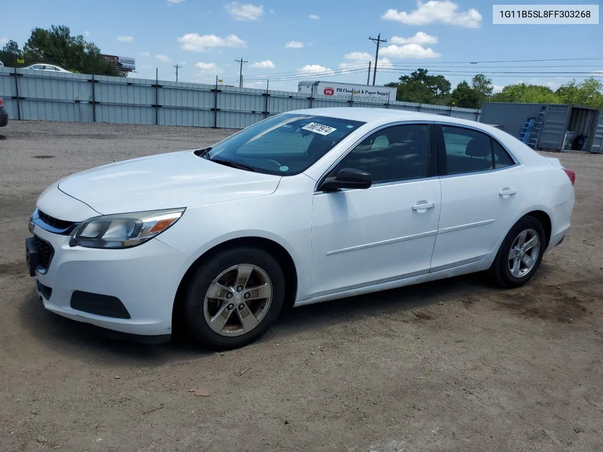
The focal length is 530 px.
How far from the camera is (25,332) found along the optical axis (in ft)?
11.8

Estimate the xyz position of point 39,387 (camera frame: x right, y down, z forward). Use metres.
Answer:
(-1.49, 0.92, 2.99)

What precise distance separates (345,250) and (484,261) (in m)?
1.72

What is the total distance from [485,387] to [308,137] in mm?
2249

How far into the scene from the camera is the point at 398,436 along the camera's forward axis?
2814mm

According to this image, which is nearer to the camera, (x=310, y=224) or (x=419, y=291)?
(x=310, y=224)

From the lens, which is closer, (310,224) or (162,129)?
(310,224)

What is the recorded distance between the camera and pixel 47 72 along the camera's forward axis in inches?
859

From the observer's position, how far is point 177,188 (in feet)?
11.3

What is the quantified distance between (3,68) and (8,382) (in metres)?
21.5

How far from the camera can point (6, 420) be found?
8.78 feet

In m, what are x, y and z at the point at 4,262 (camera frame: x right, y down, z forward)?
(-2.77, 0.34, 4.91)

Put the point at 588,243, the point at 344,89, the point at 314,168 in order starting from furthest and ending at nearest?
the point at 344,89
the point at 588,243
the point at 314,168

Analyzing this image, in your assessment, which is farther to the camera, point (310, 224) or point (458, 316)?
point (458, 316)

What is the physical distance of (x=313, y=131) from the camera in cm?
427

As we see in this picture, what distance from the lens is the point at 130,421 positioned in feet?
9.05

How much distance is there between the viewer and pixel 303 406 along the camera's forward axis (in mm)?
3021

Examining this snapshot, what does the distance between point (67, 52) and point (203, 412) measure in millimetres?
85173

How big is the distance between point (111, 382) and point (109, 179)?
1.43m

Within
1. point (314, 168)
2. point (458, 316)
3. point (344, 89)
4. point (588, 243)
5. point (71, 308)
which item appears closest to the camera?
point (71, 308)

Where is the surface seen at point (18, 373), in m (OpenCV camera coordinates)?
(-1.68, 0.87, 3.12)

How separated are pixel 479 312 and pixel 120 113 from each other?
22.3 metres

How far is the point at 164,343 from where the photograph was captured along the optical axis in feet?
11.7
